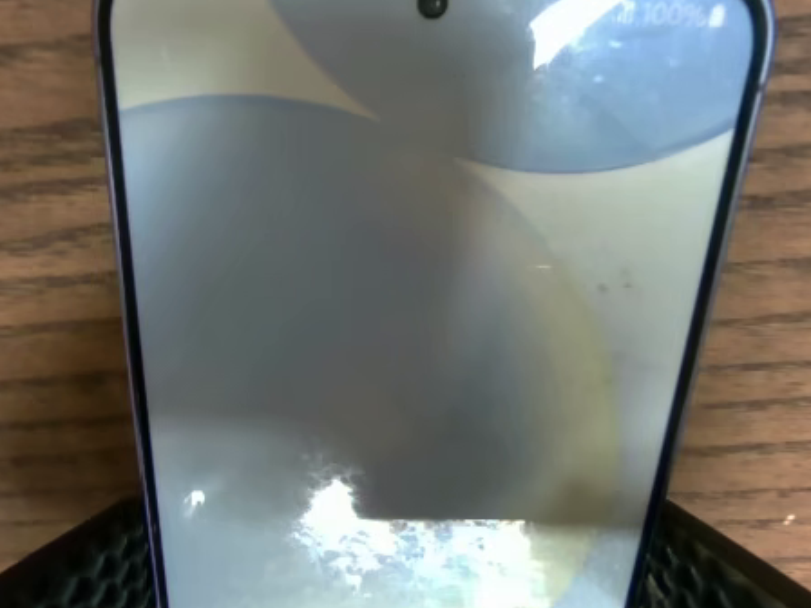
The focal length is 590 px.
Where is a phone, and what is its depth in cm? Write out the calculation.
Location: (426, 176)
Edge pixels: (125, 323), (705, 323)
Apparent size = 705 - 125 = 580 px
Physical size ≈ 7.3 cm
Depth = focal length × physical size / apparent size = 590 × 7.3 / 580 = 7.4 cm
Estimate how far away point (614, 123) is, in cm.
6.5
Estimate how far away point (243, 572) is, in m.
0.088
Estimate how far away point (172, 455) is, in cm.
8.1
